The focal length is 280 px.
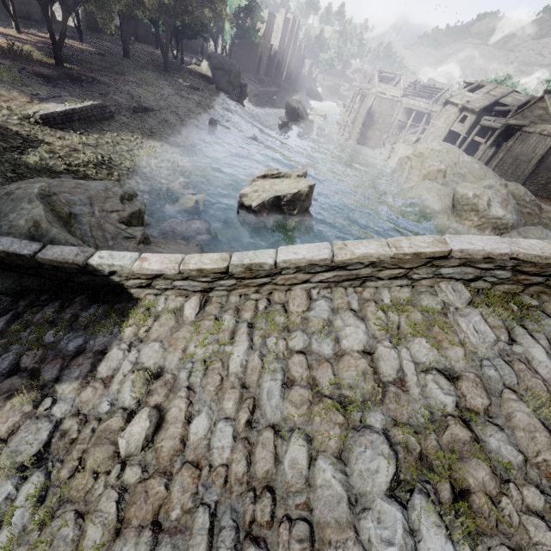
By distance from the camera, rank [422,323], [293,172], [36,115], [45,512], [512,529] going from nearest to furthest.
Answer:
[512,529], [45,512], [422,323], [36,115], [293,172]

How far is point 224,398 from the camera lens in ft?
9.86

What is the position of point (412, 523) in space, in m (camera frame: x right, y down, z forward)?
(1.01, 1.83, 2.03)

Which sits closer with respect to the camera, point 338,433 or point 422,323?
point 338,433

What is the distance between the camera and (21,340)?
368cm

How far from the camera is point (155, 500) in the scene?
7.83 feet

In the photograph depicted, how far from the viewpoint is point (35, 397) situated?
3.12 metres

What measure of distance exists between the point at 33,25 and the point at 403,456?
135ft

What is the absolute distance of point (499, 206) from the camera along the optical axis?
16.7 m

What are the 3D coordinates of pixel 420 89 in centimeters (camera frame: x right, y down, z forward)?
(2827, -3632, 5369)

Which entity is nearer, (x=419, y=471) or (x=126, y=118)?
(x=419, y=471)

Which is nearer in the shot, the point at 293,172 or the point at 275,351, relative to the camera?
the point at 275,351

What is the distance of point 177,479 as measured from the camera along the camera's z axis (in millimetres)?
2479

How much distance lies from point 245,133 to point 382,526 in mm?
25104

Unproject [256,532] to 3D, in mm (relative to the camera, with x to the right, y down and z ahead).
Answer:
(-149, 1973, 2115)

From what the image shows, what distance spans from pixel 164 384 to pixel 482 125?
42.4 meters

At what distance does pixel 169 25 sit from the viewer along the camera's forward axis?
79.3ft

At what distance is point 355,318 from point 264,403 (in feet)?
5.09

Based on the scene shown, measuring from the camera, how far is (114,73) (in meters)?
17.8

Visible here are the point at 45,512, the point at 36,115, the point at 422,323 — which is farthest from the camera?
the point at 36,115

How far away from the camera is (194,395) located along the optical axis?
122 inches

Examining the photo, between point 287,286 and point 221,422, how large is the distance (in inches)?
76.9

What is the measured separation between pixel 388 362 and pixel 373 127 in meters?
60.4
